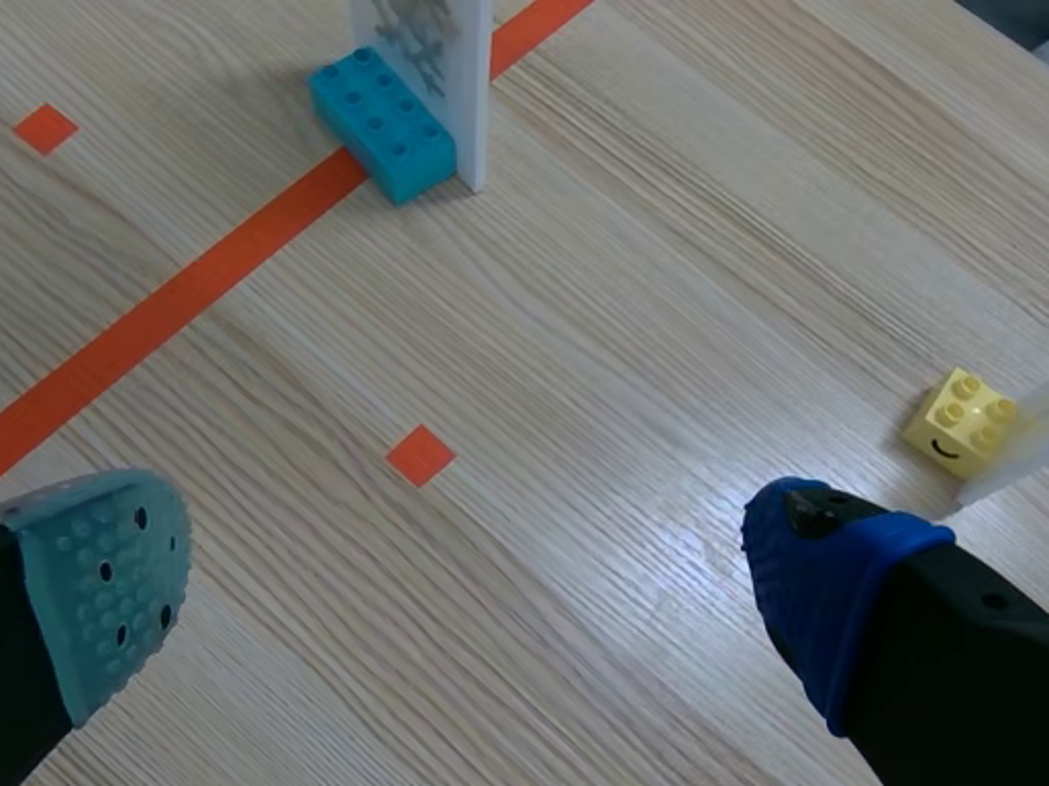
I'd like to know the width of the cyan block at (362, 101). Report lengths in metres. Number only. 0.034
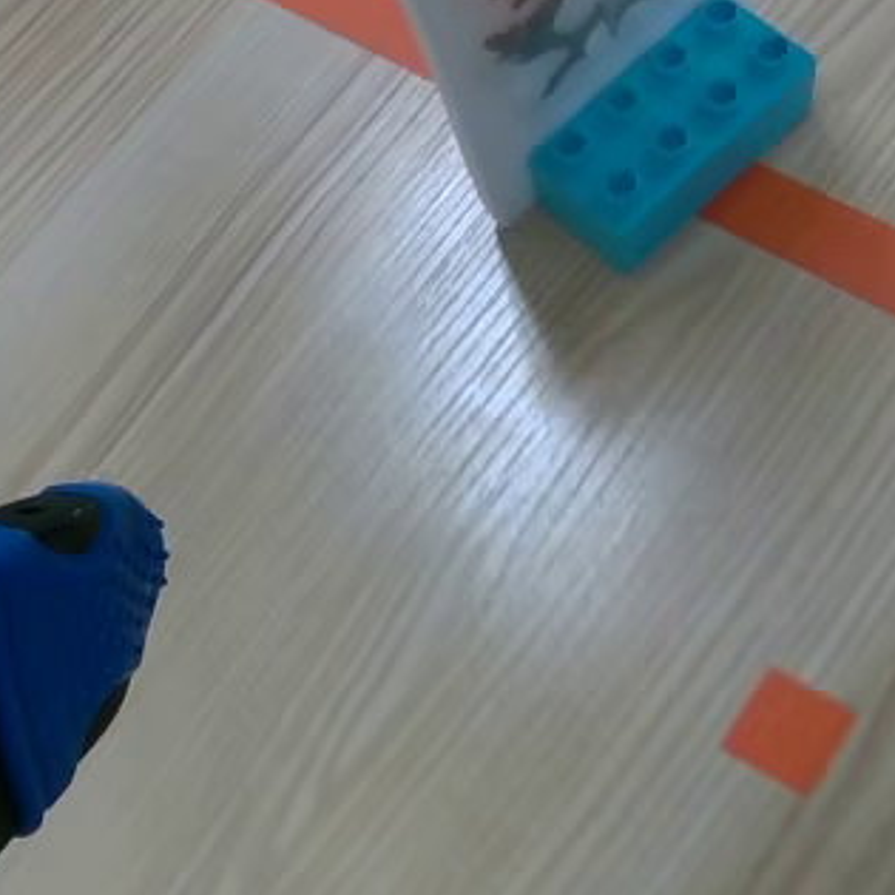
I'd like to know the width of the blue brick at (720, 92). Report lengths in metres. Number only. 0.035
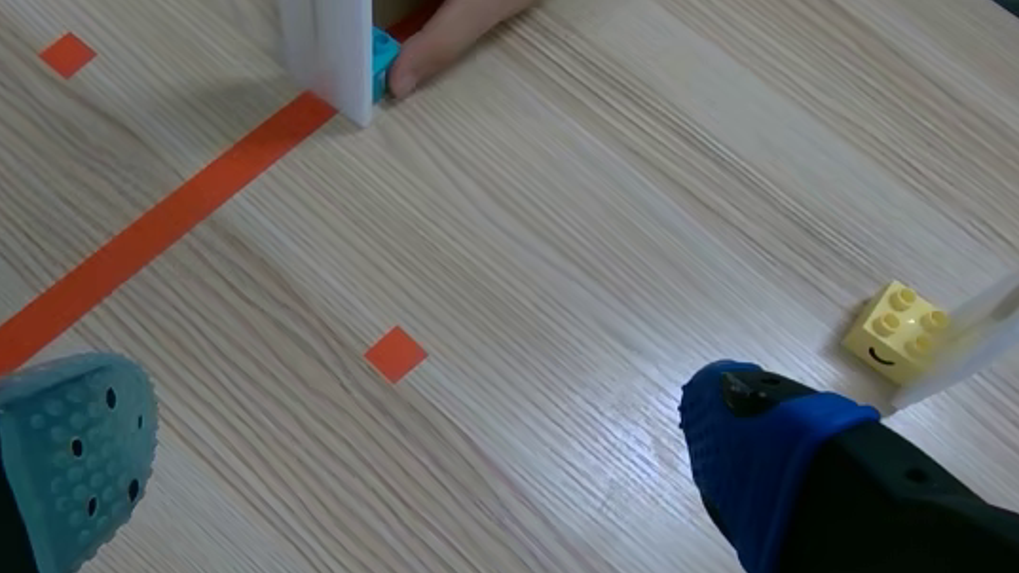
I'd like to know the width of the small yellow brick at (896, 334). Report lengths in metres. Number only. 0.036
